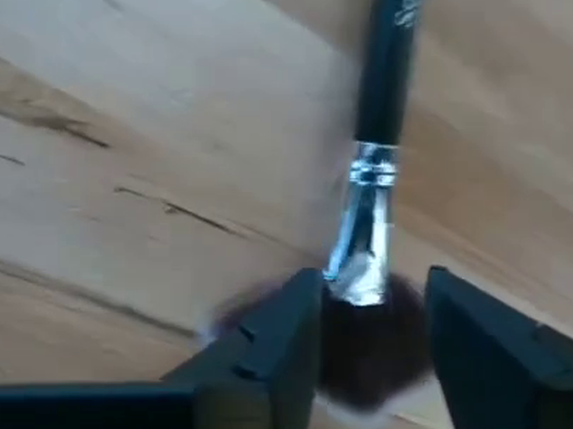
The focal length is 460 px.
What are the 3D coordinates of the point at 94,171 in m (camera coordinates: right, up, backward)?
(-0.050, 0.011, -0.126)

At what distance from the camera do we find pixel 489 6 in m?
0.119

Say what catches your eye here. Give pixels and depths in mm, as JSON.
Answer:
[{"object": "slim silver-ferruled makeup brush", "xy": [382, 82], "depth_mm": 114}, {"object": "flat-lying brush", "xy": [379, 138], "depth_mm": 118}]

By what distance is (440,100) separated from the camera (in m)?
0.126

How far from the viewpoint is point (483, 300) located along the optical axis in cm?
8.2

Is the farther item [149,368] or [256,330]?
[149,368]

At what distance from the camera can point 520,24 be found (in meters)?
0.121

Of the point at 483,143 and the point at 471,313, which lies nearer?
the point at 471,313

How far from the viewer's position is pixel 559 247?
142 millimetres

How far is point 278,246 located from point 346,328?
0.032 meters

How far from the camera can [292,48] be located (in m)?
0.120

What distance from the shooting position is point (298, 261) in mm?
137

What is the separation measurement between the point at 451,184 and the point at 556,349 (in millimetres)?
77

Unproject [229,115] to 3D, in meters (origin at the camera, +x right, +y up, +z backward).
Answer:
(-0.015, 0.027, -0.124)

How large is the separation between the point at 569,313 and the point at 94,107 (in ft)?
0.533

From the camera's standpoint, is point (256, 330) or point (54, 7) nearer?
point (256, 330)

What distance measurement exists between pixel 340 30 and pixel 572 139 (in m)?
0.079

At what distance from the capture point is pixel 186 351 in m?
0.144
